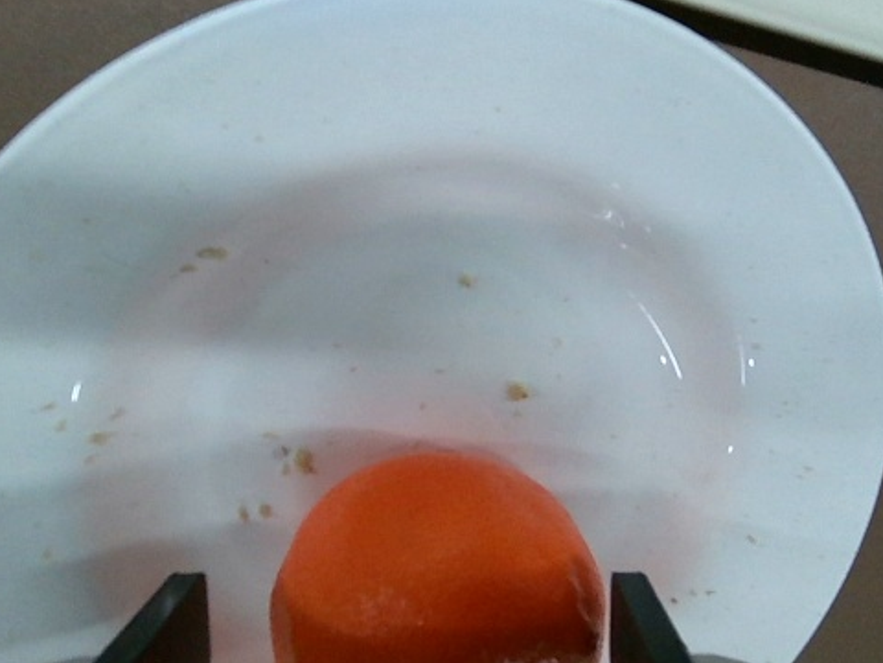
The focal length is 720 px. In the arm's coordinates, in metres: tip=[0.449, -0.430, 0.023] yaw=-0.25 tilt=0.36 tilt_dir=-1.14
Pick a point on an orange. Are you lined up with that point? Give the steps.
Orange: at (435, 599)
Going straight down, the gripper lands at: (410, 590)
Offset right in the picture ≈ 0.001 m
Offset up in the picture ≈ 0.021 m
Picture right, in the arm's axes = (cos(yaw), sin(yaw)) = (cos(-0.25), sin(-0.25)) = (0.969, -0.247)
Picture up, in the arm's axes = (-sin(yaw), cos(yaw)) = (0.247, 0.969)
Move = offset right × picture right + offset up × picture up = 0.001 × (0.969, -0.247) + 0.021 × (0.247, 0.969) = (0.006, 0.020) m
New position = tip + move = (0.449, -0.430) + (0.006, 0.020) = (0.455, -0.410) m
Length of the move = √(0.006² + 0.020²) = 0.021 m
Lined up (within 0.02 m)? 0.021 ≥ 0.02, so no
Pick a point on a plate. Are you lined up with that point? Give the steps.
Plate: at (414, 183)
Going straight down, the gripper lands at: (410, 590)
Offset right in the picture ≈ 0.009 m
Offset up in the picture ≈ 0.089 m
Picture right, in the arm's axes = (cos(yaw), sin(yaw)) = (cos(-0.25), sin(-0.25)) = (0.969, -0.247)
Picture up, in the arm's axes = (-sin(yaw), cos(yaw)) = (0.247, 0.969)
Move = offset right × picture right + offset up × picture up = 0.009 × (0.969, -0.247) + 0.089 × (0.247, 0.969) = (0.031, 0.084) m
New position = tip + move = (0.449, -0.430) + (0.031, 0.084) = (0.480, -0.346) m
Length of the move = √(0.031² + 0.084²) = 0.090 m
Lined up (within 0.02 m)? 0.090 ≥ 0.02, so no
